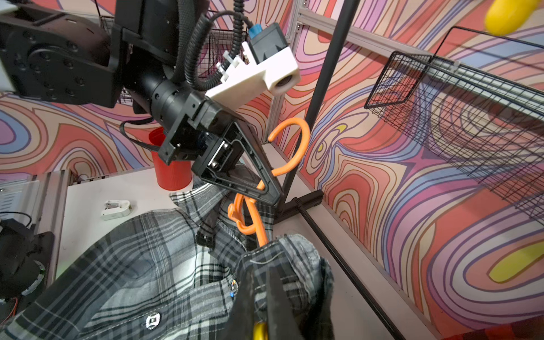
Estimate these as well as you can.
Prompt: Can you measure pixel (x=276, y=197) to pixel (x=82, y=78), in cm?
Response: 20.2 centimetres

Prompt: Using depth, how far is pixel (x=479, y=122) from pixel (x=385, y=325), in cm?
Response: 43.9 centimetres

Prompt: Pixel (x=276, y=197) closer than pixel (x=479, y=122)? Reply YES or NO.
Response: YES

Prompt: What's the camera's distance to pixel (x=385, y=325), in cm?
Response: 43.2 centimetres

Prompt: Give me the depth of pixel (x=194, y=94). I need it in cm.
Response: 15.9 centimetres

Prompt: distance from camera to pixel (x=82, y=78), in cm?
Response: 17.1 centimetres

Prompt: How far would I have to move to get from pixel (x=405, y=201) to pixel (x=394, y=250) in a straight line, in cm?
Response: 14.6 centimetres

